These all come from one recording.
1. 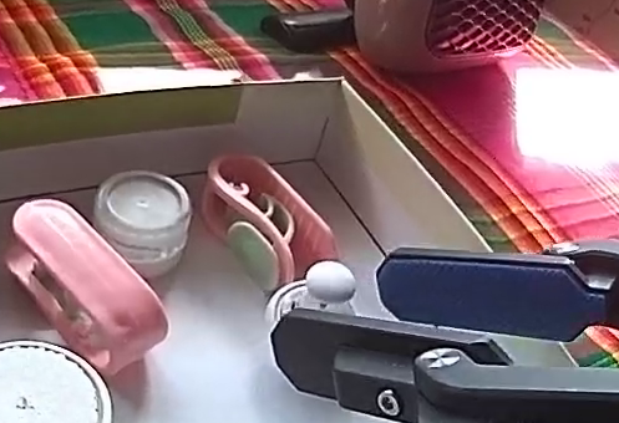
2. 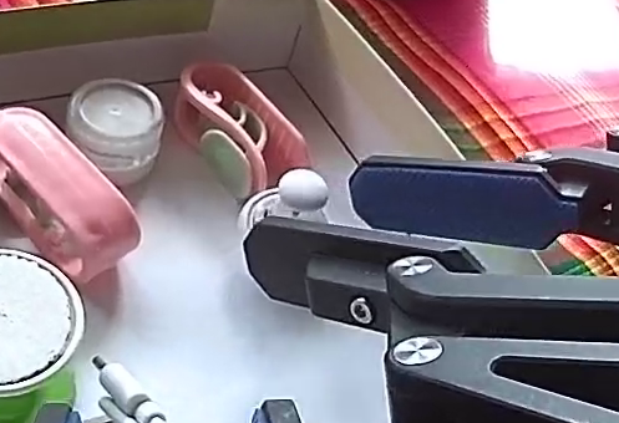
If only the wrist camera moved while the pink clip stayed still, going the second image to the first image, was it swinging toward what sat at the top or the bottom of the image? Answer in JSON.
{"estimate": "the top"}
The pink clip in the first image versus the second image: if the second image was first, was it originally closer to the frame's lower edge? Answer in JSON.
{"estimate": "no"}
